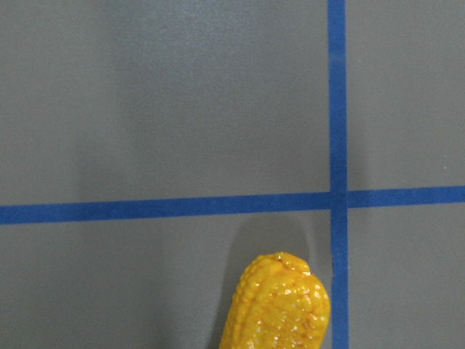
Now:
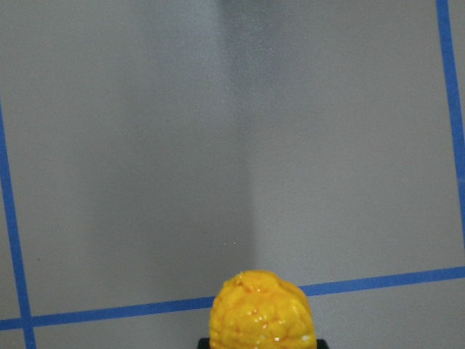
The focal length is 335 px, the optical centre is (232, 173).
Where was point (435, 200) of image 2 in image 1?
[295, 86]
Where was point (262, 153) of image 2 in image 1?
out of view
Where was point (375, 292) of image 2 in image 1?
[191, 224]
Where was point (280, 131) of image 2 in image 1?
out of view
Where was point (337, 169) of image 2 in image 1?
[146, 16]
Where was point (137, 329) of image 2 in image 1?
out of view
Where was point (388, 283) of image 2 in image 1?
[212, 211]
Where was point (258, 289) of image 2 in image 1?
moved
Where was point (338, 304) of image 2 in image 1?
[132, 238]
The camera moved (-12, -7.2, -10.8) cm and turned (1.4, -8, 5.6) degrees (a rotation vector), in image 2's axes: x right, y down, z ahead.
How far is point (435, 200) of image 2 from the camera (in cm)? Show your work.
In image 1: (295, 86)
Lens distortion: small
Corrected for the turn = (295, 86) rotated by (-1.4, 8, -5.6) degrees = (336, 84)
Disparity in y = 84 - 200 = -116 px
Pixels from centre = 84 - 173 = -89 px
Depth = (focal length · move down - pixels from centre · move ahead) / disparity = (335 · (-7.2) - (-89) · (-10.8)) / (-116) = (-2412 - 961.2) / (-116) = -3373.2 / (-116) = 29.1 cm
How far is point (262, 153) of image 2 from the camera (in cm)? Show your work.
In image 1: out of view, so can't triangulate
Depth ≈ 29.7 cm
